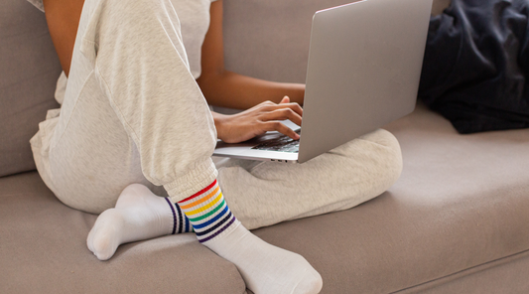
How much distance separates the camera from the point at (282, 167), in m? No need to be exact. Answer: From the viewpoint of this photo, the point at (282, 167) is 1.4 meters away.
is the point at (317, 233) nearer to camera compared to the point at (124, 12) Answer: No
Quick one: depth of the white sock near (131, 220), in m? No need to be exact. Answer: From the viewpoint of this photo, the white sock near (131, 220) is 1.3 meters away.
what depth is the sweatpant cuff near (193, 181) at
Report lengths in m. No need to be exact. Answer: The sweatpant cuff near (193, 181) is at a depth of 1.2 meters.
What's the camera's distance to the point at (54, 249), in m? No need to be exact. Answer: The point at (54, 249) sits 1.3 meters from the camera.
